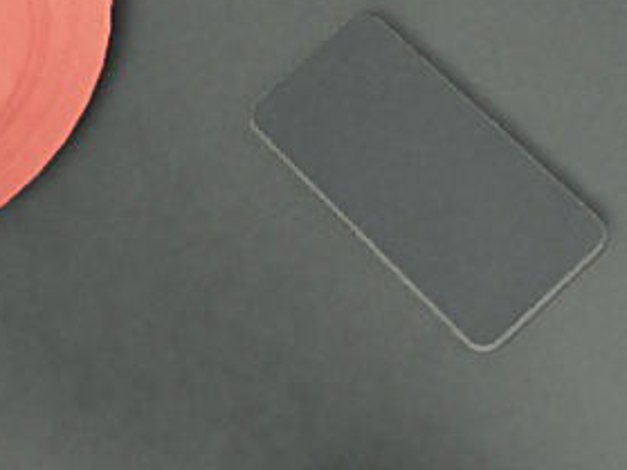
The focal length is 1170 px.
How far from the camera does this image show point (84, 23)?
540mm

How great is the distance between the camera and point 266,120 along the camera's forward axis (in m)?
0.506

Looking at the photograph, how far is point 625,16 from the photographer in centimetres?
49.2

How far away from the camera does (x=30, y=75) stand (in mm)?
545

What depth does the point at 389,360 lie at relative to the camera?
463 mm

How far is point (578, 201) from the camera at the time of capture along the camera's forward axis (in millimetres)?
459

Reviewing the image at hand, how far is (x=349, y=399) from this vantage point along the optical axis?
1.515ft

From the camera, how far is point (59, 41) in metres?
0.543
